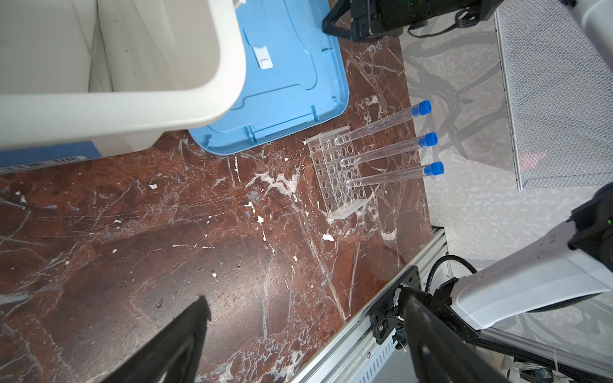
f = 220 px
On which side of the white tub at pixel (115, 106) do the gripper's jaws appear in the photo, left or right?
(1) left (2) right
(2)
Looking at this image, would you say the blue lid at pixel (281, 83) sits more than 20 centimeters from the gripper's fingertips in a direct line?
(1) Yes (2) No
(1)
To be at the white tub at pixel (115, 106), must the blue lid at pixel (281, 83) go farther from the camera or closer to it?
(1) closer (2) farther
(1)
